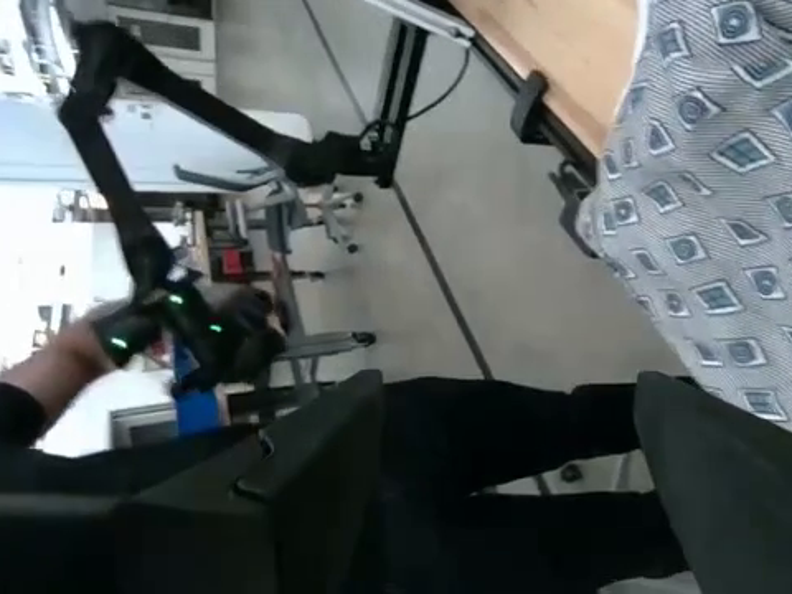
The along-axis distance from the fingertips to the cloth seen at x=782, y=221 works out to 11.7 cm.
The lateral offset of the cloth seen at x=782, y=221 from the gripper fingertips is 12.0 cm to the right.
